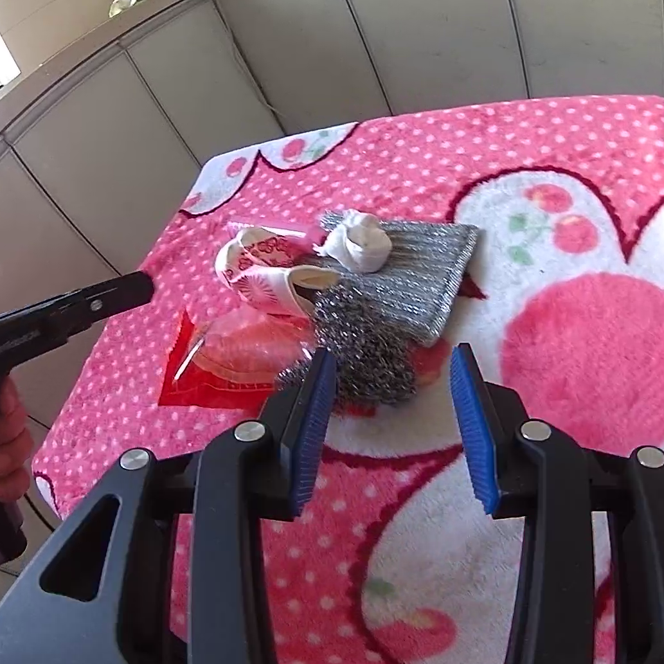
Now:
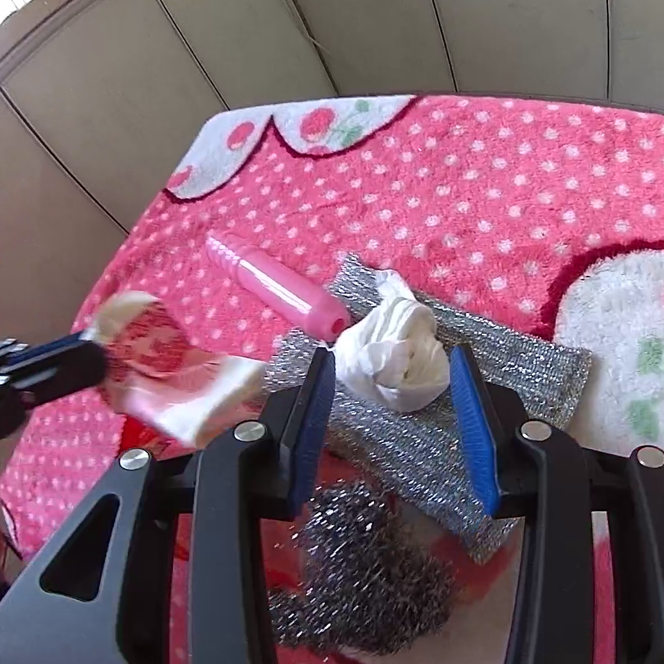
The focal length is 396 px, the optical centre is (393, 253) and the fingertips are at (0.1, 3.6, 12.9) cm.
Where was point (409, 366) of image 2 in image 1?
[366, 241]
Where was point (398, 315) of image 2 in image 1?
[356, 220]
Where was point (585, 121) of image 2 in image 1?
[467, 114]
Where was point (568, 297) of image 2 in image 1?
[461, 205]
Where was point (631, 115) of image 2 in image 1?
[498, 104]
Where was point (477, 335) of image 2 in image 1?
[405, 229]
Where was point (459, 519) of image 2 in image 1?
[410, 324]
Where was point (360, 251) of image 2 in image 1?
[332, 210]
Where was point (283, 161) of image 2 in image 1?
[272, 176]
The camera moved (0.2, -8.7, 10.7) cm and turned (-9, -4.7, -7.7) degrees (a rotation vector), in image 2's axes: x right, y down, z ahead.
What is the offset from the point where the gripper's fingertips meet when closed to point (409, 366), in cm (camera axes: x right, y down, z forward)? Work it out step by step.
Match in image 1: (366, 241)
Lens distortion: small
Without the rotation = (366, 241) rotated by (9, 4.7, 7.7) degrees = (404, 177)
Parallax in y = 177 - 366 = -189 px
Pixels from centre = 177 - 253 = -76 px
Depth = (focal length × move down - pixels from centre × move ahead) / parallax = (396 × (-8.7) - (-76) × 10.7) / (-189) = (-3445.2 - (-813.2)) / (-189) = -2632 / (-189) = 13.9 cm
Right of the camera = (x - centre x) × depth / focal length = (409 - 393) × 13.9 / 396 = 0.6 cm
Down from the camera = (y - centre y) × depth / focal length = (366 - 253) × 13.9 / 396 = 4.0 cm
From the fingertips = (right, down, depth) - fingertips = (0.6, 4.0, 13.9) - (0.1, 3.6, 12.9) = (0.5, 0.4, 1.0) cm
Between the fingers? maybe
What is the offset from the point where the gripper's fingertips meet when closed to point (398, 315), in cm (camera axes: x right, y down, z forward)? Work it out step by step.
Match in image 1: (356, 220)
Lens distortion: small
Without the rotation = (356, 220) rotated by (9, 4.7, 7.7) degrees = (397, 154)
Parallax in y = 154 - 315 = -161 px
Pixels from centre = 154 - 253 = -99 px
Depth = (focal length × move down - pixels from centre × move ahead) / parallax = (396 × (-8.7) - (-99) × 10.7) / (-161) = (-3445.2 - (-1059.3)) / (-161) = -2385.9 / (-161) = 14.8 cm
Right of the camera = (x - centre x) × depth / focal length = (398 - 393) × 14.8 / 396 = 0.2 cm
Down from the camera = (y - centre y) × depth / focal length = (315 - 253) × 14.8 / 396 = 2.3 cm
From the fingertips = (right, down, depth) - fingertips = (0.2, 2.3, 14.8) - (0.1, 3.6, 12.9) = (0.1, -1.3, 1.9) cm
Between the fingers? no
